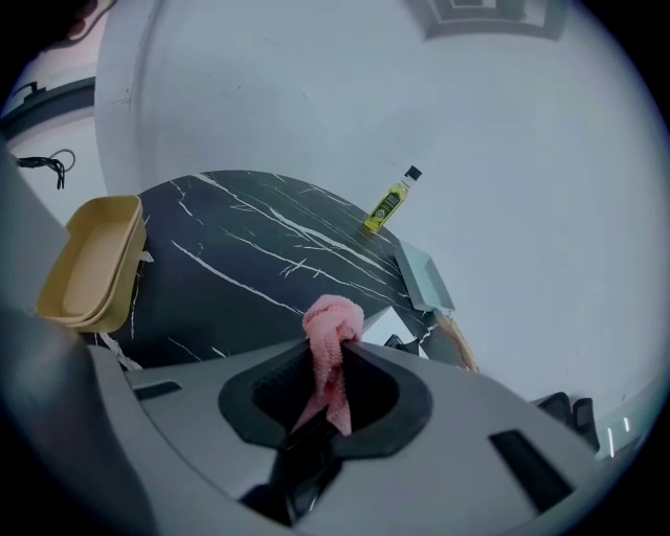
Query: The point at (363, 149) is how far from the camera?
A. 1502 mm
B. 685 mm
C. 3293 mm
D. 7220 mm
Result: B. 685 mm
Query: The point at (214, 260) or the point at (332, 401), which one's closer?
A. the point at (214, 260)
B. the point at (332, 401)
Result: B. the point at (332, 401)
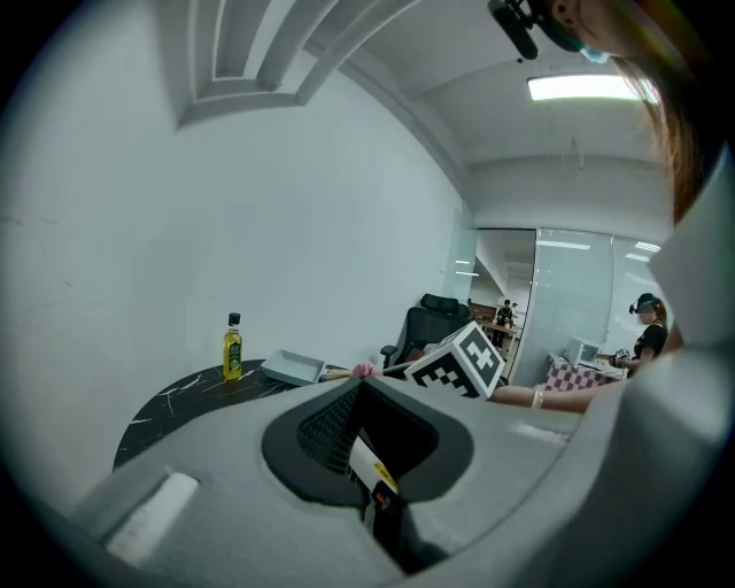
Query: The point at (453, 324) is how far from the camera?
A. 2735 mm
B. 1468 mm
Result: B. 1468 mm
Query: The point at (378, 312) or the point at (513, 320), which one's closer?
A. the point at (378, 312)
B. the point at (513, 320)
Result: A. the point at (378, 312)
